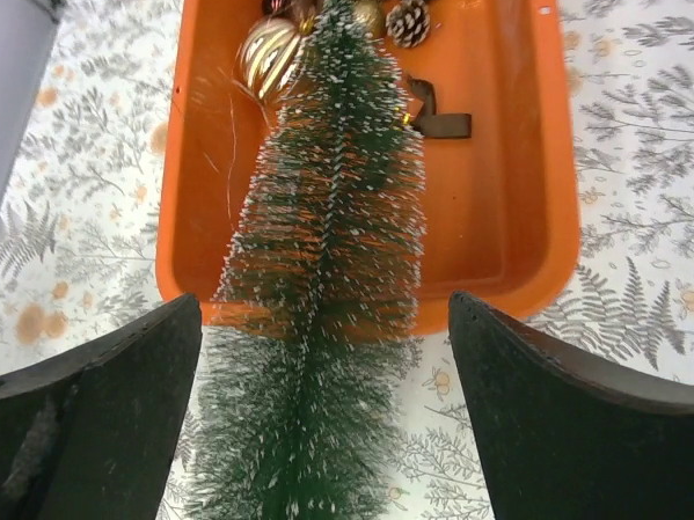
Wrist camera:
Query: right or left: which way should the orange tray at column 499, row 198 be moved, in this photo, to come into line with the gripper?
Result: left
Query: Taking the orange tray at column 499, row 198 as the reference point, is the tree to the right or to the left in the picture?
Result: left
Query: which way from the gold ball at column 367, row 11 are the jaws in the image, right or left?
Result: left
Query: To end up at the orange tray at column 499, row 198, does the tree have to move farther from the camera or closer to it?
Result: farther
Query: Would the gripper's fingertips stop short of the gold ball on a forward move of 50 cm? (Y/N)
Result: N
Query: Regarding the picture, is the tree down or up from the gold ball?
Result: down
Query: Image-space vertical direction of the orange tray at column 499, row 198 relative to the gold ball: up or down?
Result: down
